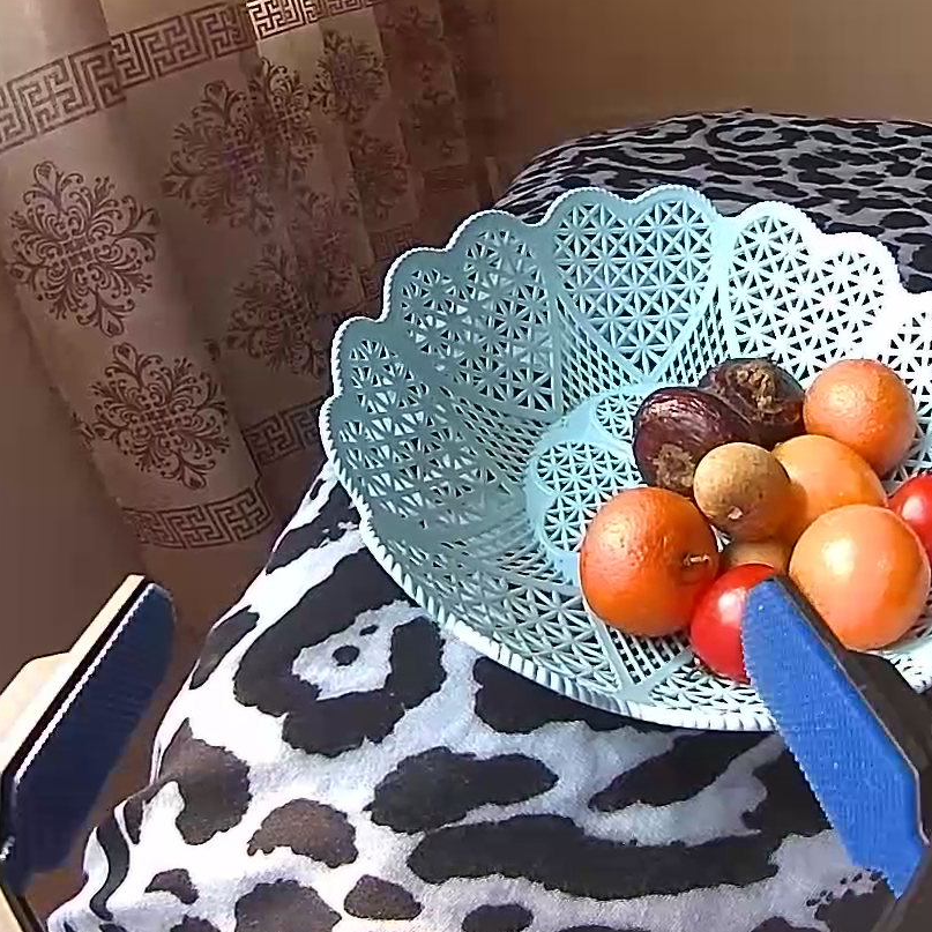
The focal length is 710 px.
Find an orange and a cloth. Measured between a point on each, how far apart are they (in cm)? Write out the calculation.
Orange: pixel (648, 547), depth: about 16.8 cm
Cloth: pixel (379, 840), depth: about 13.6 cm
Gap in the image plane: about 9.0 cm
Depth gap = 16.8 - 13.6 = 3.2 cm
Distance = sqrt(gap in the image plane^2 + depth gap^2) = sqrt(9.0^2 + 3.2^2) = 9.6 cm
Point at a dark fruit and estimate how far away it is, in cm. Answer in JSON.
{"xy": [680, 423], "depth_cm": 20.0}
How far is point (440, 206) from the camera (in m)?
1.35
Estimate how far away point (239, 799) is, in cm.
15.2
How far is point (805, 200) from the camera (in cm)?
38.8
